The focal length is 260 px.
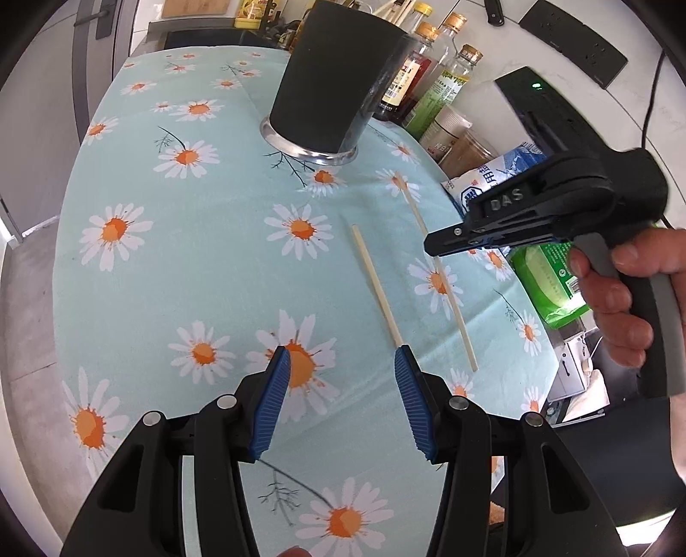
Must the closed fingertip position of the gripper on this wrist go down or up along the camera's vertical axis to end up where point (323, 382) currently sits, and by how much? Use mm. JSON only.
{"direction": "down", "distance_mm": 23}

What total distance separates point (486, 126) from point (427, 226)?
0.825ft

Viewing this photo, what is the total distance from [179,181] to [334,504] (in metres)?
0.258

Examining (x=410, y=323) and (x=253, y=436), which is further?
(x=410, y=323)

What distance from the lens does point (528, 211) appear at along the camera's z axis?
11.1 cm

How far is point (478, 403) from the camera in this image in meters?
0.191

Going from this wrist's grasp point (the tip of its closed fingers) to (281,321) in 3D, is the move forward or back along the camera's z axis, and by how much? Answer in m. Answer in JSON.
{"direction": "forward", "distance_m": 0.031}

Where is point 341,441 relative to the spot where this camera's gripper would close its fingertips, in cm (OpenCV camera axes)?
(-0.2, 5.7, 0.8)

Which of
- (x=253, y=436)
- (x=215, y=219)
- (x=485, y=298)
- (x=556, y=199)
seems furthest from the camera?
(x=485, y=298)

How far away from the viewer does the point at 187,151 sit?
194mm

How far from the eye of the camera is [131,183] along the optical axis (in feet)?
0.510

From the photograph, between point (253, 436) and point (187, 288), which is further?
point (187, 288)

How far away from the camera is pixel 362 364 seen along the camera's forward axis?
169 mm

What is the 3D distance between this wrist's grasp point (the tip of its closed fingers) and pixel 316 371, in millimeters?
34

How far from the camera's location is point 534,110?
0.095 meters

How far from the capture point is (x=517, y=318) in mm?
274

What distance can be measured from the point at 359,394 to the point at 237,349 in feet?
0.263

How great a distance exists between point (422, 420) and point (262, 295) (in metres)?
0.123

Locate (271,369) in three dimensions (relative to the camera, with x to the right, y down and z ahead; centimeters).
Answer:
(-2.9, 3.3, 9.9)

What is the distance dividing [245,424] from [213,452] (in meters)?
0.017

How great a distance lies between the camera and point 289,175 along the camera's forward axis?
8.99 inches

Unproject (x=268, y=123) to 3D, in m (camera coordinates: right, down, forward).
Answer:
(-0.085, -0.181, 0.245)

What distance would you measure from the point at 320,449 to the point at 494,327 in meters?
0.212

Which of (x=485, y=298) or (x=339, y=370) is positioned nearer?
(x=339, y=370)

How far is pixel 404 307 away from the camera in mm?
207

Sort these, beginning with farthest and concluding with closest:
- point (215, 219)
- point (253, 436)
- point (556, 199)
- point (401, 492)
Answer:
point (215, 219)
point (401, 492)
point (556, 199)
point (253, 436)

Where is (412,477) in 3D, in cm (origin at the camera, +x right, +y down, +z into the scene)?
(4.6, 12.8, 14.1)
